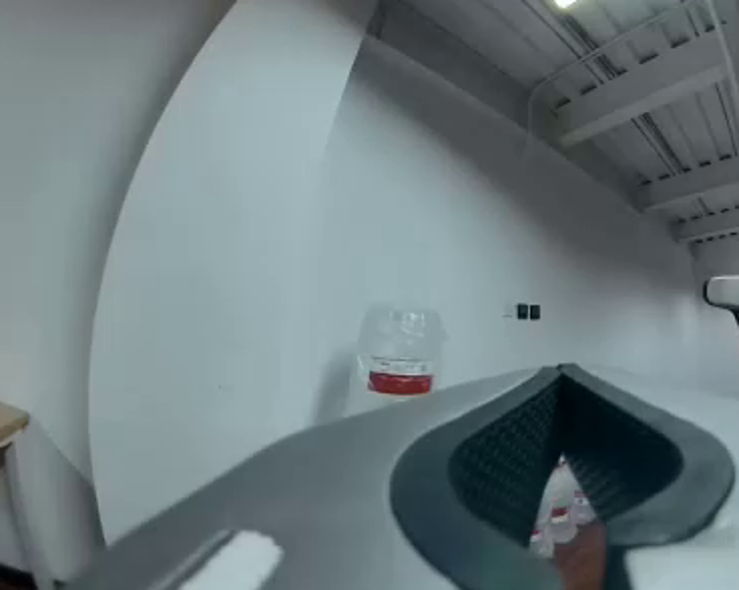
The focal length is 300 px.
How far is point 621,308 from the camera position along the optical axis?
2.260 meters

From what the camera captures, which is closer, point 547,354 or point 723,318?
point 547,354

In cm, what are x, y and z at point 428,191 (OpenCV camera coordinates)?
(28.7, -53.2, 149.1)

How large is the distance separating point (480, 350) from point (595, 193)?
2.008 meters

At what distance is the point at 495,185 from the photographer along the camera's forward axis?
1.666 meters

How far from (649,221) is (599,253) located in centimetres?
181.5

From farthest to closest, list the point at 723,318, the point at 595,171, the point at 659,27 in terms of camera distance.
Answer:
1. the point at 723,318
2. the point at 595,171
3. the point at 659,27

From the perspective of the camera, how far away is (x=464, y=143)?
1.589 m

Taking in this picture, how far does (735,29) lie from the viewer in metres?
0.384

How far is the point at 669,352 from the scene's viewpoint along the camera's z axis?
281.7cm

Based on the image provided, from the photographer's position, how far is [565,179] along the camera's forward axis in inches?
77.74

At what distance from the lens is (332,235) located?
1.311 m

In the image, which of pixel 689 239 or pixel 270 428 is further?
pixel 689 239

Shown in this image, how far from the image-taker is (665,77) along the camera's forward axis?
925 mm

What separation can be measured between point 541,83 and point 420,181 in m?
1.325

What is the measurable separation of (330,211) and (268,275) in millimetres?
462

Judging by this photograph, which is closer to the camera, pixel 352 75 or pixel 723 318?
pixel 352 75

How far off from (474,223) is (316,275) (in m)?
0.916

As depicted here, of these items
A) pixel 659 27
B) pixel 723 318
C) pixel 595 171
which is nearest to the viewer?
pixel 659 27

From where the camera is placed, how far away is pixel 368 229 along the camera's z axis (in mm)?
1370

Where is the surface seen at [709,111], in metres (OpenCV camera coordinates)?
(2.750, -1.461, 1.119)

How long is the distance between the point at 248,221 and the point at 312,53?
71.4 centimetres

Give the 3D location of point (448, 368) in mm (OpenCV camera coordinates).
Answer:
(379, 379, 1513)
